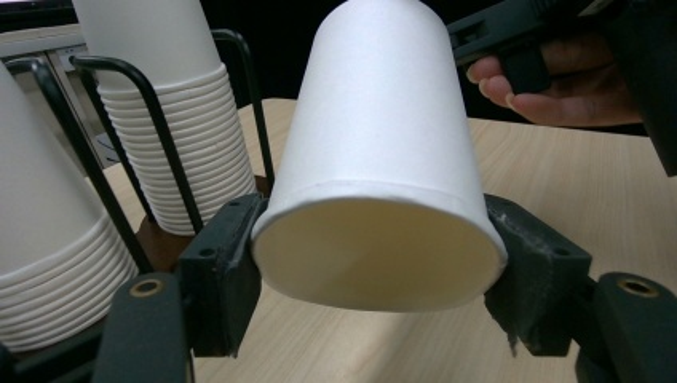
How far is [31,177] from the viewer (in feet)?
0.479

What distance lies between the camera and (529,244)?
64 millimetres

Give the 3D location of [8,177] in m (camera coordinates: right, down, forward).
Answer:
(-0.134, -0.006, 0.140)

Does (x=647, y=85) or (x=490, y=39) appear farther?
(x=490, y=39)

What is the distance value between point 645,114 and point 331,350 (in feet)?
0.572

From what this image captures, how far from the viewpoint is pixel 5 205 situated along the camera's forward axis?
14.0 cm

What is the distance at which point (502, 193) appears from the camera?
26.6 centimetres

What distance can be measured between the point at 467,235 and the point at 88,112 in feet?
5.134

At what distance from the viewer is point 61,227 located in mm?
157

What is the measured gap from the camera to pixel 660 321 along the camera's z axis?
0.160 feet

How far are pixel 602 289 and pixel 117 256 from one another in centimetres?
20.6

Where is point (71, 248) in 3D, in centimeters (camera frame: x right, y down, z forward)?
(-12.5, 2.6, 16.0)

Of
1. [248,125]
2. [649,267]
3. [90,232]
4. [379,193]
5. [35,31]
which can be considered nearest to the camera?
[379,193]

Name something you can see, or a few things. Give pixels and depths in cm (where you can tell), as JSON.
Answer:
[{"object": "cup", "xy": [382, 160]}, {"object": "stacks", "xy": [171, 120], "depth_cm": 19.2}]

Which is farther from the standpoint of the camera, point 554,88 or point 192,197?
point 192,197

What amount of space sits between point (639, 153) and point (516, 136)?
0.099 m

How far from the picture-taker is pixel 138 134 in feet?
0.643

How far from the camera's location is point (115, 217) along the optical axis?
0.171 metres
